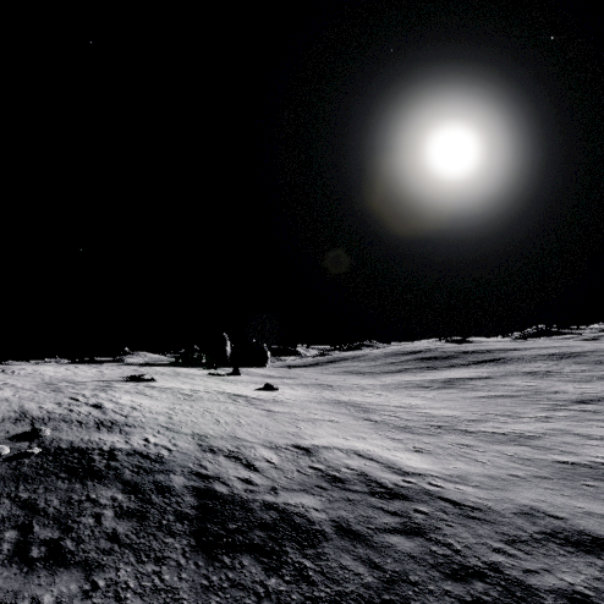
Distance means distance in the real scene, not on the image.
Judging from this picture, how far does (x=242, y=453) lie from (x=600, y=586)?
40.6 feet

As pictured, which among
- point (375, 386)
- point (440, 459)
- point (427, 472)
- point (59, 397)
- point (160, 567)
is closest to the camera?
point (160, 567)

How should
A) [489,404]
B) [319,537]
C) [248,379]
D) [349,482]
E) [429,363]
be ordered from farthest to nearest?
[429,363] > [248,379] > [489,404] > [349,482] > [319,537]

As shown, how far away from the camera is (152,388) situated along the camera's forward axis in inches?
1271

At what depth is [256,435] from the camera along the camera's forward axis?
19.6 meters

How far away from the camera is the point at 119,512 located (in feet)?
39.0

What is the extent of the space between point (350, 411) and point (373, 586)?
19.7 m

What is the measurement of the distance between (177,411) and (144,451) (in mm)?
6506

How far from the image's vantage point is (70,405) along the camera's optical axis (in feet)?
70.0

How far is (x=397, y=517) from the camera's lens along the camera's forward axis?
487 inches

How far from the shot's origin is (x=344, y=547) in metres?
10.8

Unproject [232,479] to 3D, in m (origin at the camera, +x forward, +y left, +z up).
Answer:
(14.44, 2.50, -6.54)

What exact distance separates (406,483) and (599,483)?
7.21 metres

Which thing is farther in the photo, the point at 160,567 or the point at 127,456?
the point at 127,456

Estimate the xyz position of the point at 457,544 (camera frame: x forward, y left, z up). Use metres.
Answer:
(10.86, -4.29, -6.71)

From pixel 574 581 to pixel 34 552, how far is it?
516 inches

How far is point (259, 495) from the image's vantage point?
13.4 m

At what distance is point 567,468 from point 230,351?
66826mm

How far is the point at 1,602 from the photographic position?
27.5ft

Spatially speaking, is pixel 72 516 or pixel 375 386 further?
pixel 375 386

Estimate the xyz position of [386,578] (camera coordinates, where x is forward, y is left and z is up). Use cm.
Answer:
(957, -206, -671)

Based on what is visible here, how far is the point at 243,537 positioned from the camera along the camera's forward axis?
11140 mm
